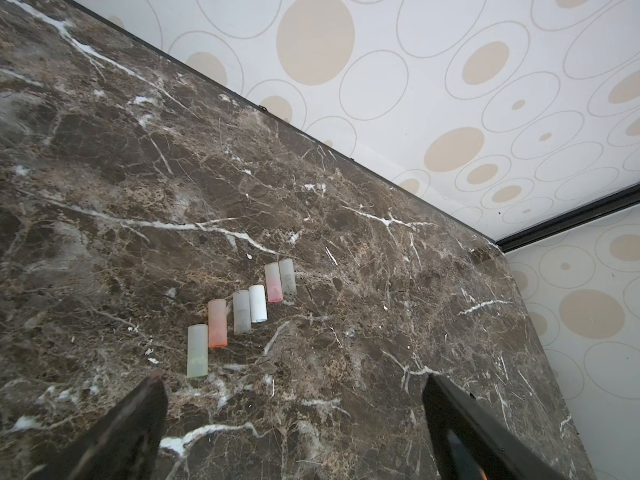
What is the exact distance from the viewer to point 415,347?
15.20 inches

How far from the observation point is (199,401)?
7.79 inches

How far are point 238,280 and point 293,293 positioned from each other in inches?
2.33

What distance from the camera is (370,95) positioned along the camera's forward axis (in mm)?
435

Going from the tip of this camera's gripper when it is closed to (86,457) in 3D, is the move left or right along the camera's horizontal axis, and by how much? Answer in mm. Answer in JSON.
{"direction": "left", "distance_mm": 45}

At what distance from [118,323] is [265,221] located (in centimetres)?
16.9

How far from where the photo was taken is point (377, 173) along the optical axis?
1.873ft

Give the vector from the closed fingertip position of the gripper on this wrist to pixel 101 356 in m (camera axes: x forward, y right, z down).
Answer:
(0.076, -0.141, 0.024)

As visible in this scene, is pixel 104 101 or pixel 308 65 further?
pixel 308 65

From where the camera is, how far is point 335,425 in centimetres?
26.3

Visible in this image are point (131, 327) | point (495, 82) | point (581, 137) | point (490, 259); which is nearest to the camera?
point (131, 327)

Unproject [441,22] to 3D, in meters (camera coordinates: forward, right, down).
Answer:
(0.364, 0.155, -0.263)

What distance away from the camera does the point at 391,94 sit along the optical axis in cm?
43.8

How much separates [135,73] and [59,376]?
283mm

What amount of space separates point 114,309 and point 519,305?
2.675 feet

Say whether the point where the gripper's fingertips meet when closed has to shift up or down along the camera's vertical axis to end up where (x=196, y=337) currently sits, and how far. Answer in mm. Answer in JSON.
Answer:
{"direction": "down", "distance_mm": 23}

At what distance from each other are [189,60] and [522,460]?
0.459 m

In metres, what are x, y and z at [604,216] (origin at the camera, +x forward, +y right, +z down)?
(0.709, 0.673, -0.052)

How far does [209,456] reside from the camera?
189 millimetres

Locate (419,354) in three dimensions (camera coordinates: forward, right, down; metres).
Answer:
(0.387, 0.136, 0.149)

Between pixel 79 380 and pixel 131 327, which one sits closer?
pixel 79 380

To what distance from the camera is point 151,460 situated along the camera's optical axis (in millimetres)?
80

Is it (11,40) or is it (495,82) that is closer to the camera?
(11,40)

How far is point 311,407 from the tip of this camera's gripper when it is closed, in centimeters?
18.7

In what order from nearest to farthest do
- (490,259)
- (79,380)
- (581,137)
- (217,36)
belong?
(79,380) < (217,36) < (581,137) < (490,259)

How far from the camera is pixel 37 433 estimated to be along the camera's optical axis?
0.140 m

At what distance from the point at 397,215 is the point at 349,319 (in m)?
0.246
